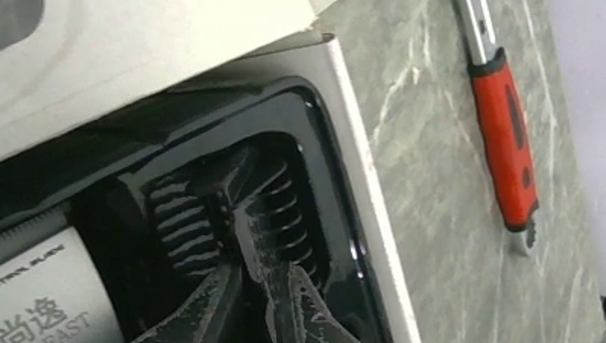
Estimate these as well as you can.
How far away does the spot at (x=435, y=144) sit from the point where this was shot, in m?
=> 0.344 metres.
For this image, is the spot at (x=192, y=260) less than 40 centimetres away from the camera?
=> Yes.
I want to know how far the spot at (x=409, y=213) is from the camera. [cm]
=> 32.3 centimetres.
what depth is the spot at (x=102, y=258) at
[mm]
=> 144 millimetres.
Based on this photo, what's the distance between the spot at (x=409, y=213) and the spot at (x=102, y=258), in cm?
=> 20.3 centimetres.
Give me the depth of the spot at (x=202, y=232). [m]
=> 0.154 metres.
